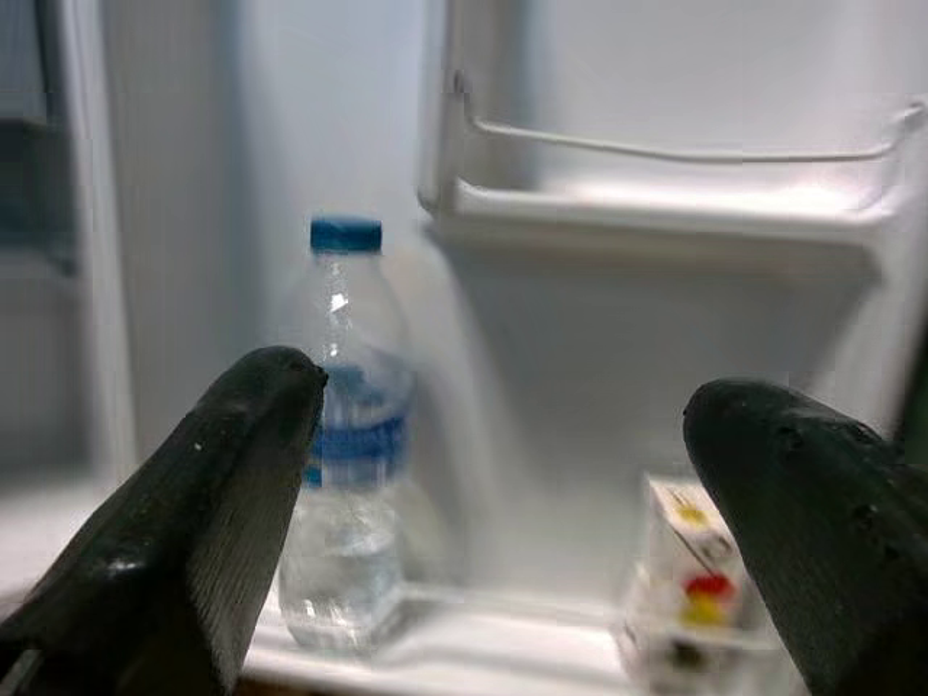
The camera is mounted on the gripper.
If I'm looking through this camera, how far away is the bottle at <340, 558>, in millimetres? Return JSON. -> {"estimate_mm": 293}
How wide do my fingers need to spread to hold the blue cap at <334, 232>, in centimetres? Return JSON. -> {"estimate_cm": 1.6}
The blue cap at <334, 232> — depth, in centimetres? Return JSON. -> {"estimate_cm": 26.3}
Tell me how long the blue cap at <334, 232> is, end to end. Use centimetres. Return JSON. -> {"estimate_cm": 3.2}
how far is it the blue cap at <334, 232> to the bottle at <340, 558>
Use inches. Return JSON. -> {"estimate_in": 6.3}
